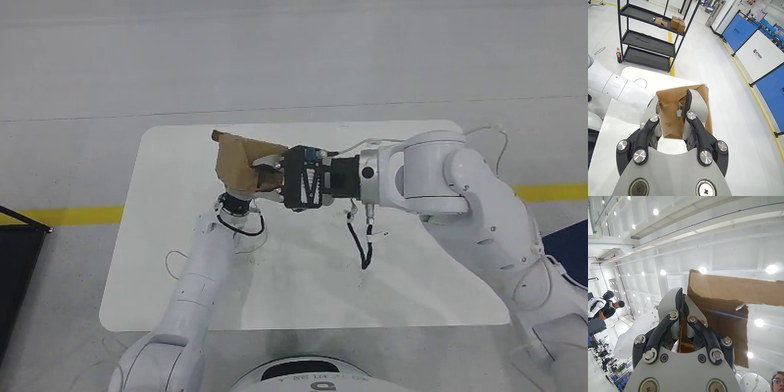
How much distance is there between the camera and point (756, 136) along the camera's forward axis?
65.91 inches

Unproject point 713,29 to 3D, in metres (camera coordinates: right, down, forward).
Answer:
(1.076, -2.696, 3.414)

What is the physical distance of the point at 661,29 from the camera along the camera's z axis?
200.7 centimetres

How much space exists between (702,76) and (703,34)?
211.2 cm

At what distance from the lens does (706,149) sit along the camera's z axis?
67mm

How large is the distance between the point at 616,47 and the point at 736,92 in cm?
245.5

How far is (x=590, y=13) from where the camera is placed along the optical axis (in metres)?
1.308

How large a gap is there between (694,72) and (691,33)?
1708 mm

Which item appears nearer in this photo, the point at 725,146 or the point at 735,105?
the point at 725,146

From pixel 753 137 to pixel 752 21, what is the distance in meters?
3.464

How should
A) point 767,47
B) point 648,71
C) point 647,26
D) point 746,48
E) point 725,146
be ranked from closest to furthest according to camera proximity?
point 725,146
point 648,71
point 647,26
point 767,47
point 746,48

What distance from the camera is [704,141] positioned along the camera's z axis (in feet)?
0.234

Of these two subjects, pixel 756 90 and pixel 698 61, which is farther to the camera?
pixel 756 90

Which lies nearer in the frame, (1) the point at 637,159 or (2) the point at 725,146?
(1) the point at 637,159

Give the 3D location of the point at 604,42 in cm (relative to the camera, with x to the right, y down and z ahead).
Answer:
(-125.8, -85.6, 116.9)

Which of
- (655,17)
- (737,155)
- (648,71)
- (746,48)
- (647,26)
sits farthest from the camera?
(746,48)

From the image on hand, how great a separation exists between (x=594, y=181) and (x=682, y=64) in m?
1.767

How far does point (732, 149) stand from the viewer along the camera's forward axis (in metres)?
1.318

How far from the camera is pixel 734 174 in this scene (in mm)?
1160

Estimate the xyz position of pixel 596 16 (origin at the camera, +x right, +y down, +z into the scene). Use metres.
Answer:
(-1.714, -1.577, 1.328)

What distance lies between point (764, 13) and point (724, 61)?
126.42 inches

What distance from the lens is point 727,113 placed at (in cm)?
162.0

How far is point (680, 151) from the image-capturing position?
43.2cm
